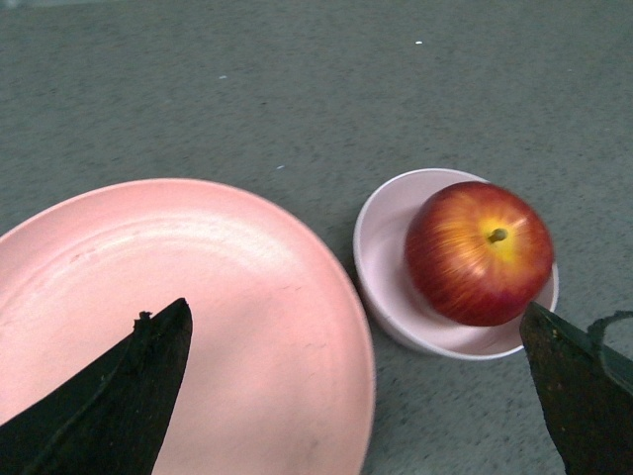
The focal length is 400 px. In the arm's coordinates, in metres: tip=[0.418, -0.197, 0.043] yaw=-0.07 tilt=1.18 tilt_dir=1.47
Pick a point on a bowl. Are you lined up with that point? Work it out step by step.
Bowl: at (377, 257)
Where the gripper would land, going straight down: (312, 431)
Gap right in the picture ≈ 0.038 m
Gap up in the picture ≈ 0.098 m
Picture right, in the arm's axes = (cos(yaw), sin(yaw)) = (cos(-0.07), sin(-0.07)) = (0.998, -0.070)
Picture up, in the arm's axes = (-sin(yaw), cos(yaw)) = (0.070, 0.998)
Move = gap right × picture right + gap up × picture up = 0.038 × (0.998, -0.070) + 0.098 × (0.070, 0.998) = (0.045, 0.095) m
Target = tip + move = (0.418, -0.197) + (0.045, 0.095) = (0.463, -0.102) m
Distance to move = √(0.045² + 0.095²) = 0.105 m
Lined up (within 0.02 m)? 0.105 ≥ 0.02, so no
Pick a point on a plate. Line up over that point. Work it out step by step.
Plate: at (275, 398)
Where the gripper would land, going straight down: (312, 431)
Gap right in the picture ≈ -0.020 m
Gap up in the picture ≈ 0.016 m
Picture right, in the arm's axes = (cos(yaw), sin(yaw)) = (cos(-0.07), sin(-0.07)) = (0.998, -0.070)
Picture up, in the arm's axes = (-sin(yaw), cos(yaw)) = (0.070, 0.998)
Move = gap right × picture right + gap up × picture up = -0.020 × (0.998, -0.070) + 0.016 × (0.070, 0.998) = (-0.019, 0.017) m
Target = tip + move = (0.418, -0.197) + (-0.019, 0.017) = (0.399, -0.180) m
Distance to move = √((-0.019)² + 0.017²) = 0.025 m
Already lined up (within 0.02 m)? 0.025 ≥ 0.02, so no
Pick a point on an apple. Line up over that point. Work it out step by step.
Apple: at (478, 246)
Where the gripper would land, going straight down: (312, 431)
Gap right in the picture ≈ 0.074 m
Gap up in the picture ≈ 0.069 m
Picture right, in the arm's axes = (cos(yaw), sin(yaw)) = (cos(-0.07), sin(-0.07)) = (0.998, -0.070)
Picture up, in the arm's axes = (-sin(yaw), cos(yaw)) = (0.070, 0.998)
Move = gap right × picture right + gap up × picture up = 0.074 × (0.998, -0.070) + 0.069 × (0.070, 0.998) = (0.079, 0.064) m
Target = tip + move = (0.418, -0.197) + (0.079, 0.064) = (0.497, -0.133) m
Distance to move = √(0.079² + 0.064²) = 0.102 m
Already lined up (within 0.02 m)? 0.102 ≥ 0.02, so no
